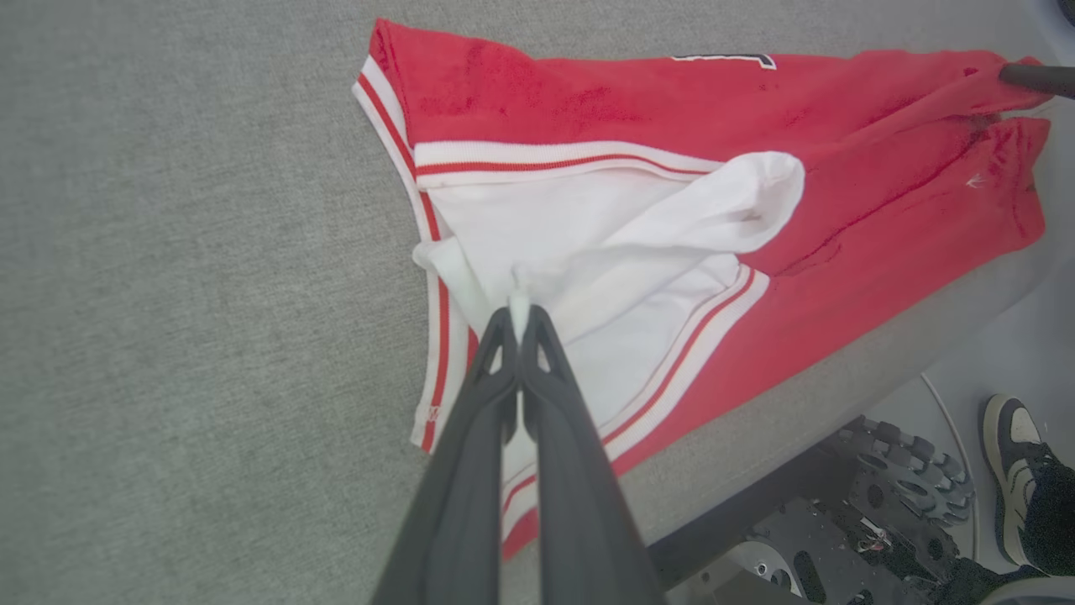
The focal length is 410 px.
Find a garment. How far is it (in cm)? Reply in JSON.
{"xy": [561, 137], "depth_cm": 19.0}
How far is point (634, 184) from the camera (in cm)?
19.4
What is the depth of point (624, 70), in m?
0.210
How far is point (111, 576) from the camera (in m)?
0.126
